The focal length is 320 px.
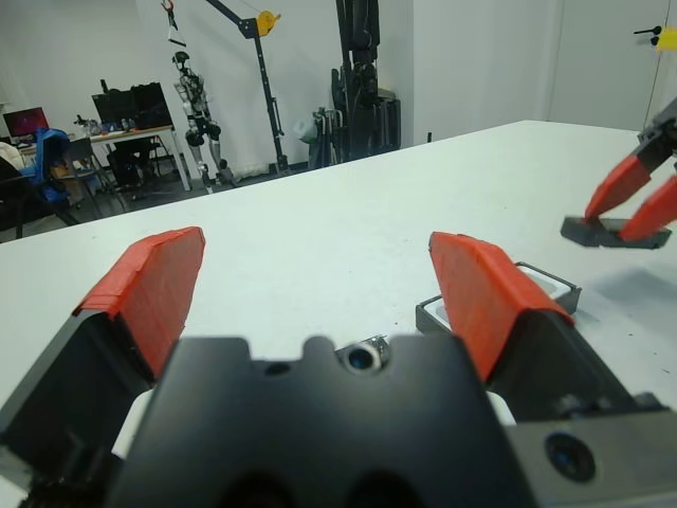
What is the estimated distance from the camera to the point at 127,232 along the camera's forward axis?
46.3 cm

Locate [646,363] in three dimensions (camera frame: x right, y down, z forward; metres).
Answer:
(0.198, 0.059, 0.186)

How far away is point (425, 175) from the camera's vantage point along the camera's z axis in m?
0.554

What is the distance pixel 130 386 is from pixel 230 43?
2762 mm

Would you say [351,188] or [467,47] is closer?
[351,188]

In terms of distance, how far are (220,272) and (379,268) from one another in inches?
6.43

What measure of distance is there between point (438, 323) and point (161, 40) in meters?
2.774

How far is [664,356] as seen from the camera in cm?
18.8

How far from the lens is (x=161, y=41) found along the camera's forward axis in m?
2.170

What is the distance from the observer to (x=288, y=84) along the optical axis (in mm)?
2429

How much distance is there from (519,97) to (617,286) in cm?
231.8

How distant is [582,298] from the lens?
9.54 inches

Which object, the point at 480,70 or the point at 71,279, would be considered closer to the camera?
the point at 71,279

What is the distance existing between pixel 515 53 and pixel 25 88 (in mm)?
4004

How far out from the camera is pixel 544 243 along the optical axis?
1.037 ft

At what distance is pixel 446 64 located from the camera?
190.7 centimetres

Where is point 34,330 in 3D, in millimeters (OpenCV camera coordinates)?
(-254, 57, 281)

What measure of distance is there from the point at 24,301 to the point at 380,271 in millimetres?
365

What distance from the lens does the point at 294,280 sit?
0.304 meters

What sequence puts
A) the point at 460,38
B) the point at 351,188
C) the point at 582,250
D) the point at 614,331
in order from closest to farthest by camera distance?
1. the point at 614,331
2. the point at 582,250
3. the point at 351,188
4. the point at 460,38

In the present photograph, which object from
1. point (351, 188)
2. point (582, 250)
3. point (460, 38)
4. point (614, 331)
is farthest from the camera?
point (460, 38)

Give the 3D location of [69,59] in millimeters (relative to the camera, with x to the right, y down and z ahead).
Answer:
(-2241, -1858, 2796)

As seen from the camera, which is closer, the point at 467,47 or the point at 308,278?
the point at 308,278
